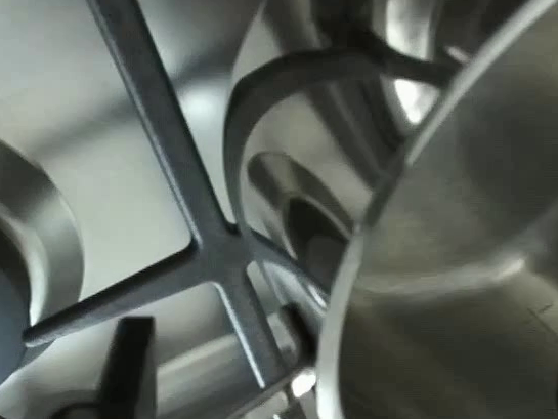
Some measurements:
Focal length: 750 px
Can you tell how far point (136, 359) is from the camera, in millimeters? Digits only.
132
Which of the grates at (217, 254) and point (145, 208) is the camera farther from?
point (145, 208)
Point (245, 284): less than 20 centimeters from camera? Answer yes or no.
no
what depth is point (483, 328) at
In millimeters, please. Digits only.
251
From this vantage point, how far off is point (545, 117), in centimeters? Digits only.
24.7
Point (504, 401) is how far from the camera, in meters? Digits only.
0.233
